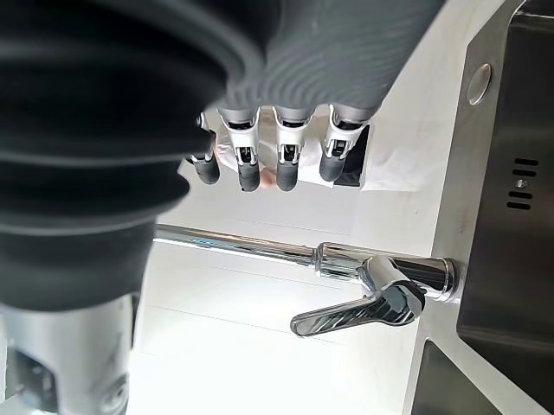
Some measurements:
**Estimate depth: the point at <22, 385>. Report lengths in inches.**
2.6 in or so.

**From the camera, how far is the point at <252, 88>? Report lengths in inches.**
Roughly 3.1 in.

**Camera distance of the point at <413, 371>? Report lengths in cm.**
Its depth is about 36.7 cm.

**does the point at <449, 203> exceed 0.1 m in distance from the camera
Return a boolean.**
True

